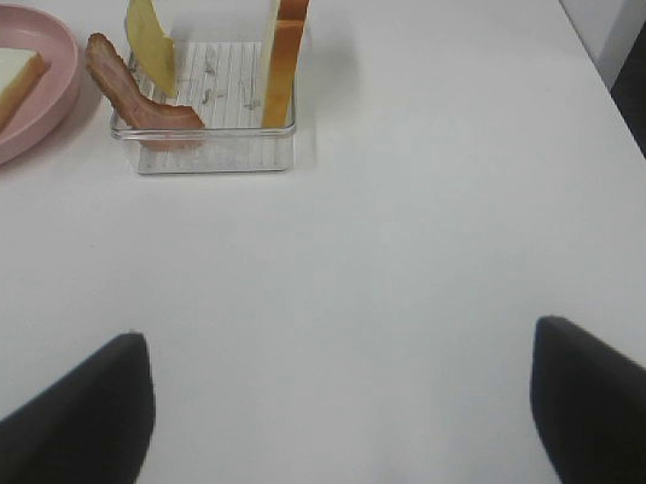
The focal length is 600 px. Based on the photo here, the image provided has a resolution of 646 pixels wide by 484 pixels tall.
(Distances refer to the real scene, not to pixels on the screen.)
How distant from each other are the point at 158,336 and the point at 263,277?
7.7 cm

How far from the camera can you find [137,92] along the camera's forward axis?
44.7cm

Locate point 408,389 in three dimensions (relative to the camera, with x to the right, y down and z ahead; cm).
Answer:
(5.1, 8.8, 36.7)

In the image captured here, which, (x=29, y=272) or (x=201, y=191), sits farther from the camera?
(x=201, y=191)

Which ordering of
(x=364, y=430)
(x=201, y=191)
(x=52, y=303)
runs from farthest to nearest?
(x=201, y=191)
(x=52, y=303)
(x=364, y=430)

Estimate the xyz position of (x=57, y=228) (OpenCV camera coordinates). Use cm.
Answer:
(-19.0, -1.0, 43.8)

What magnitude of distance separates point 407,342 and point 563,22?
402 millimetres

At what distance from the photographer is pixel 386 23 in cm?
59.4

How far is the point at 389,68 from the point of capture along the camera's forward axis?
553 mm

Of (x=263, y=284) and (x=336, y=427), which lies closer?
(x=336, y=427)

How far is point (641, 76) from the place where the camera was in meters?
1.762

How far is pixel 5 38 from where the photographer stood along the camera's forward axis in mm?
555

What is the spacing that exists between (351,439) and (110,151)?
0.294m

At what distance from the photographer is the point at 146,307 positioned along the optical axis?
0.400m

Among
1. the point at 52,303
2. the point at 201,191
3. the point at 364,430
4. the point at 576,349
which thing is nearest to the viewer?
the point at 576,349

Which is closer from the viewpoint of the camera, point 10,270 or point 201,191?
point 10,270

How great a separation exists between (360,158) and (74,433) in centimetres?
41.0

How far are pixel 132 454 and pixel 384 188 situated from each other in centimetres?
37.1

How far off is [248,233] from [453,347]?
16.3cm

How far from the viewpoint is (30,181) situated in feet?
1.523

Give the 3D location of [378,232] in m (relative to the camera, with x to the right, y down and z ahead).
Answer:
(0.040, -0.007, 0.438)

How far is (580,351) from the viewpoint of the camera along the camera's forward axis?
3.99 inches

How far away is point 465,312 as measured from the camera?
1.310 feet
